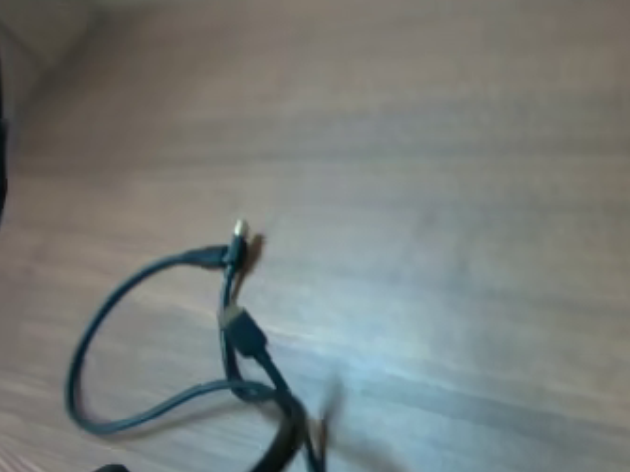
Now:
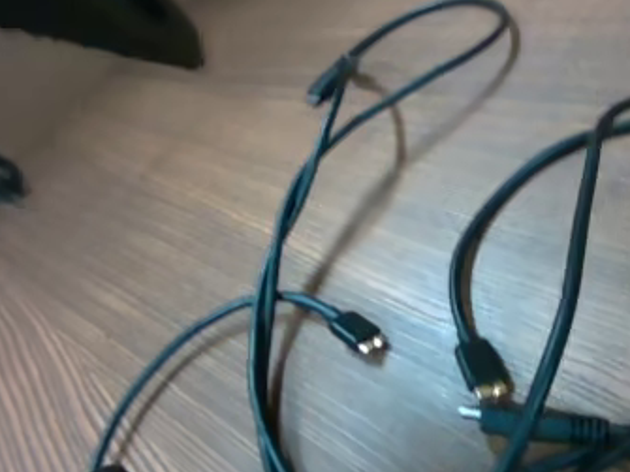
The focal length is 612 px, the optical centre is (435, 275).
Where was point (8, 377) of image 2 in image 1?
out of view
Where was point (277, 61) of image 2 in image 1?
[137, 146]
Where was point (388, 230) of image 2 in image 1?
[265, 281]
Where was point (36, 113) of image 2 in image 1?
out of view
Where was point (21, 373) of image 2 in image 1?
out of view
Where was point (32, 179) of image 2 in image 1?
out of view
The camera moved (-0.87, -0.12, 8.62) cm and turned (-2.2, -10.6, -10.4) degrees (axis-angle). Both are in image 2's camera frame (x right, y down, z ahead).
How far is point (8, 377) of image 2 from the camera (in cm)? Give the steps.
In image 1: out of view, so can't triangulate
Depth ≈ 39.6 cm
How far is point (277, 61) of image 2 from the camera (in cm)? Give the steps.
In image 1: (137, 146)
Lens distortion: small
With the camera's turn undone = (137, 146) rotated by (2.2, 10.6, 10.4) degrees = (292, 91)
Parallax in y = 91 − 61 = 30 px
Pixels from centre = 91 − 275 = -184 px
Depth = (focal length × move down − pixels from centre × move ahead) / parallax = (612 × (-0.12) − (-184) × 8.62) / 30 = (-73.44 − (-1586.08)) / 30 = 1512.64 / 30 = 50.4 cm
